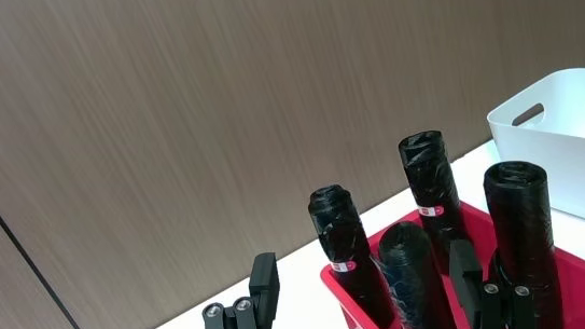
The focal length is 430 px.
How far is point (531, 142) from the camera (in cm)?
50.1
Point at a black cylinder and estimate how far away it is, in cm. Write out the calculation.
Pixel: (515, 186)
Opposite edges: (497, 254), (553, 247)
Apparent size = √((553 - 497)² + (254 - 247)²) = 56 px
Real size ≈ 4.4 cm
Depth = focal length · real size / apparent size = 430 · 4.4 / 56 = 33.8 cm
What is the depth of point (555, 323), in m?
0.36
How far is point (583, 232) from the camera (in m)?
0.48
